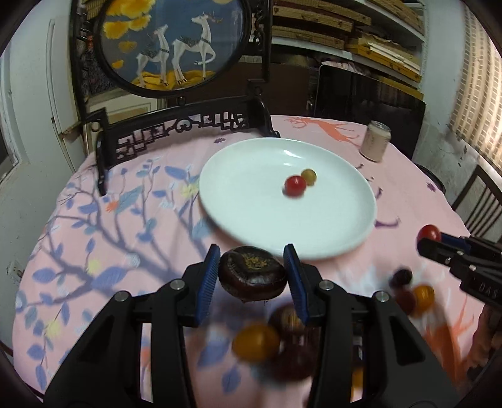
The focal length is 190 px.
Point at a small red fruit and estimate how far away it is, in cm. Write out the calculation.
Position in the image: (295, 185)
Opposite edges: (295, 175), (295, 196)
Size in the image = 196 − 175 = 21 px
Actual size ≈ 3.0 cm
Depth = focal length × actual size ÷ size in the image = 190 × 3.0 ÷ 21 = 27.1 cm
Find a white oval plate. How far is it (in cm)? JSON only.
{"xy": [241, 182], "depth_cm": 29.6}
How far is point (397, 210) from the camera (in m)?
0.27
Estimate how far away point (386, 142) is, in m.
0.36
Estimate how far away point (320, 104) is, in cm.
98.7
